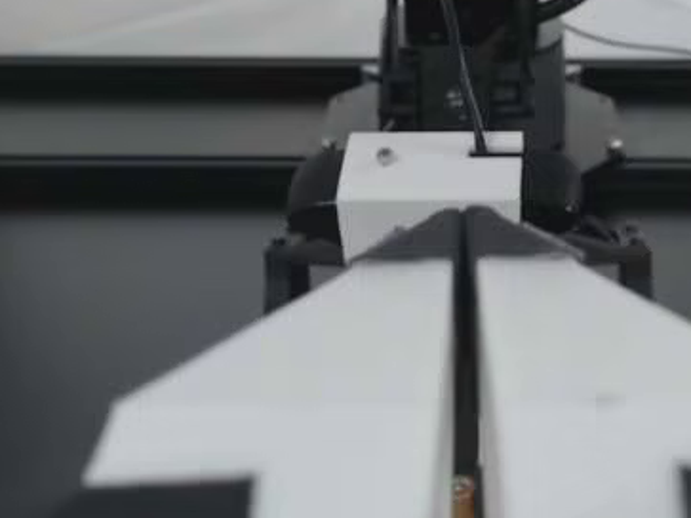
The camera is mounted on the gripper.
Operator: I need the actual distance from the surface at 216,244 to the surface at 229,42, not the on-screen one. I need it in centimeters. Answer in JSON.
Robot: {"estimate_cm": 26.6}
Operator: Any idea how far the surface at 82,284 is from the surface at 684,231, in centimeters? Answer in JSON.
Robot: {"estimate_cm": 34.2}
Operator: How big is the depth gap between the surface at 27,8 and the surface at 216,244, in centimeters? Answer in JSON.
Robot: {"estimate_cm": 21.6}
Operator: Length of the straight line joining the surface at 240,44 and the surface at 84,258, in centimeters? Answer in JSON.
Robot: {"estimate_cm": 28.0}
Operator: I want to know how far the surface at 240,44 is from the camera. I need it in centimeters. Answer in JSON.
Robot: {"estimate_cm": 93.4}
Operator: distance camera the surface at 684,231
I need it in centimeters. Answer in JSON.
Robot: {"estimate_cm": 69.6}
Operator: whether the surface at 229,42 is farther from the viewer than the surface at 84,258
Answer in JSON.
Robot: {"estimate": true}
Operator: At what distance from the camera does the surface at 82,284 appear, in centimeters? Answer in JSON.
Robot: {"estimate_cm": 69.2}
